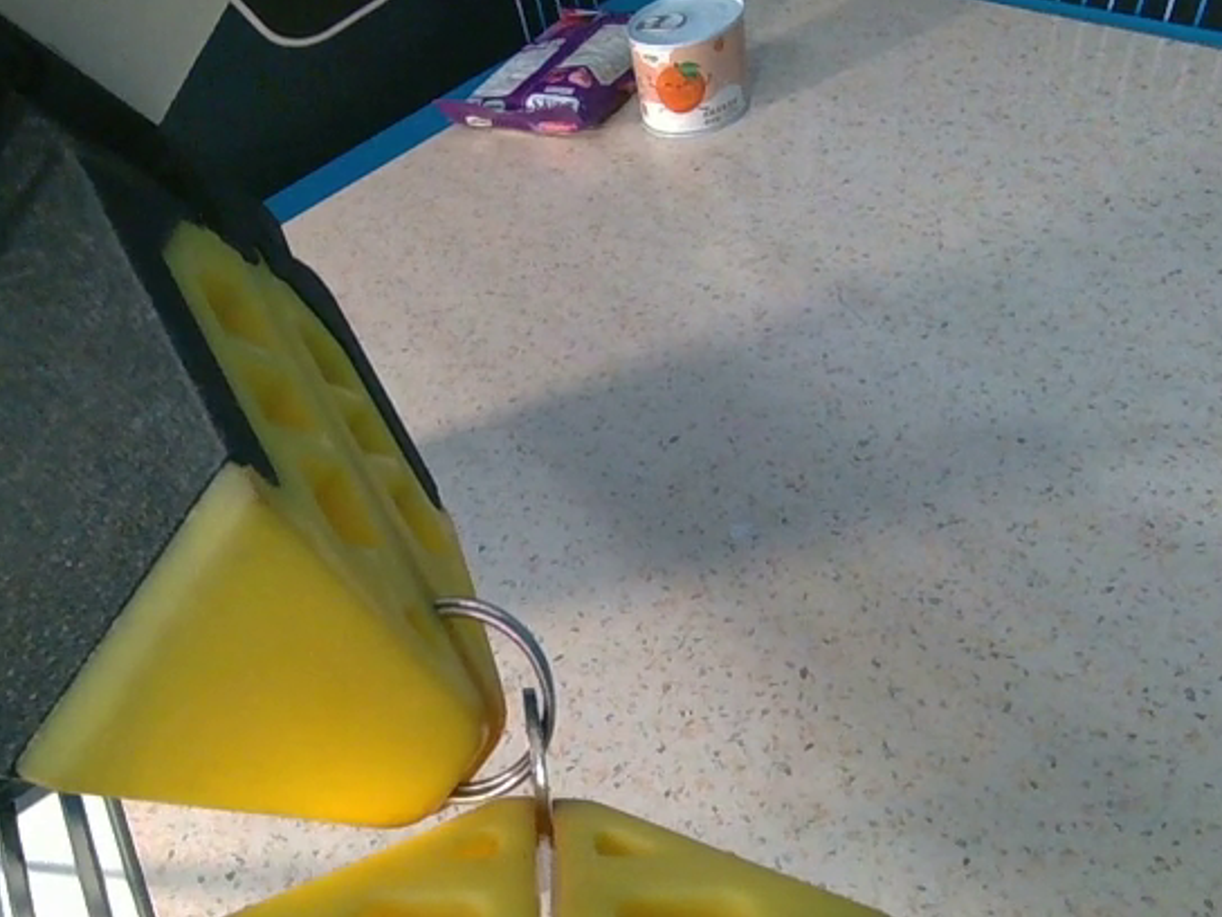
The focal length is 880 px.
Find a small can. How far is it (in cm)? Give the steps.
Pixel: (688, 37)
Edges: (633, 70), (744, 54)
Apparent span = sqrt((744 - 633)**2 + (70 - 54)**2) = 112 px
Physical span ~ 7.1 cm
Depth = focal length * physical span / apparent span = 880 * 7.1 / 112 = 55.8 cm
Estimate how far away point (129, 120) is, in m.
0.102
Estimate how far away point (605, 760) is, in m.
0.330
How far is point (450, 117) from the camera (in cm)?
68.6
